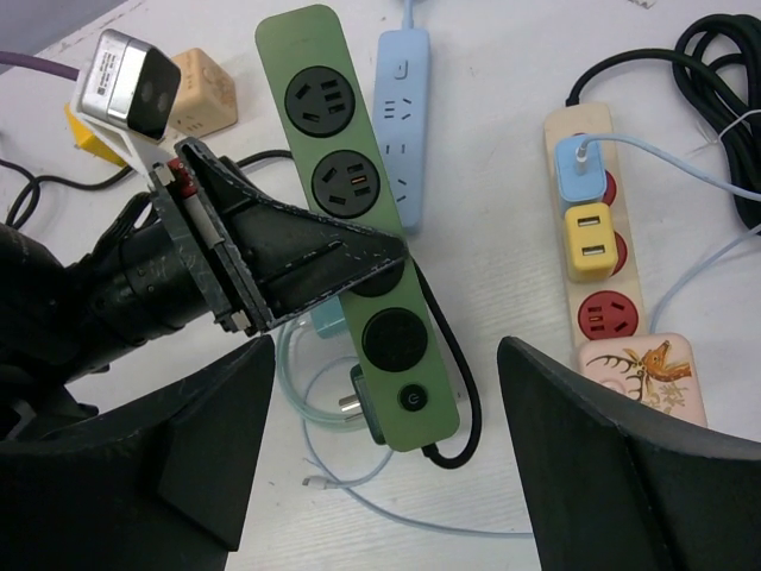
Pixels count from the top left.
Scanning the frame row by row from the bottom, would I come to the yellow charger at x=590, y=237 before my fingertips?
Nope.
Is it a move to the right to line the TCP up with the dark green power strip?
Nope
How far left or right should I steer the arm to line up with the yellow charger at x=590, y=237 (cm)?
My estimate is 12.0 cm to the right.
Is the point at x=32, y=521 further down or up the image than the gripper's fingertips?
In the image, the point at x=32, y=521 appears further down.
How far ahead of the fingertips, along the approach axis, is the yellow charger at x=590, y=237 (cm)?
I'd say 12.0 cm.
